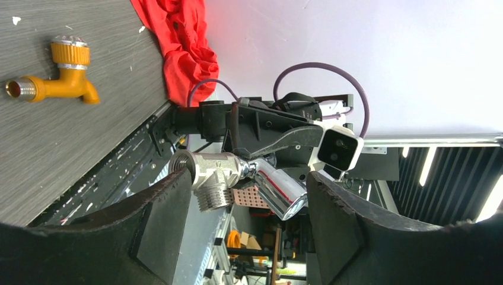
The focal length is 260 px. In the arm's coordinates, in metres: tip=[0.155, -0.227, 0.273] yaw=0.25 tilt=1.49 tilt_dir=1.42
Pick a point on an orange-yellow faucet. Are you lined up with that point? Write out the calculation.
Orange-yellow faucet: at (28, 88)
Where the gripper would land if lowered vertically: (203, 176)
Offset right in the image ≈ 0.032 m, after correcting for the viewing angle (in raw pixels, the point is left of the landing spot)
Offset up in the image ≈ 0.101 m
Image right, in the arm's axes = (cos(yaw), sin(yaw)) = (cos(0.25), sin(0.25)) = (0.969, 0.247)
Image up, in the arm's axes = (-sin(yaw), cos(yaw)) = (-0.247, 0.969)
Move = offset right × image right + offset up × image up = 0.032 × (0.969, 0.247) + 0.101 × (-0.247, 0.969) = (0.006, 0.106) m
New position = tip + move = (0.155, -0.227) + (0.006, 0.106) = (0.161, -0.121) m
Length of the move = √(0.006² + 0.106²) = 0.106 m
Lined up (within 0.02 m)? 0.106 ≥ 0.02, so no
